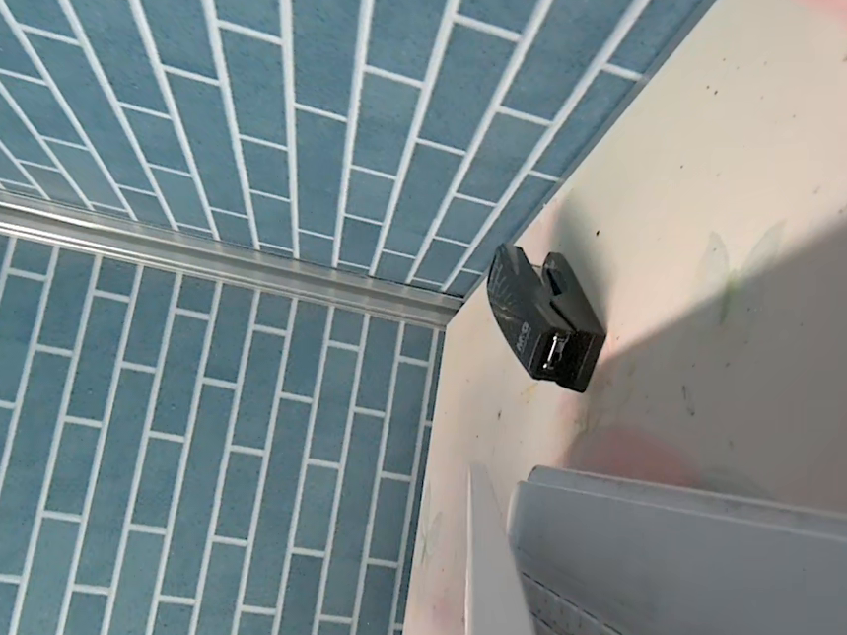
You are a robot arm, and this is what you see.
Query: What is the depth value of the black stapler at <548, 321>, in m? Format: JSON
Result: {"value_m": 0.302}
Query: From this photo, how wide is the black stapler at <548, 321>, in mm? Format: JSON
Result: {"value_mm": 43}
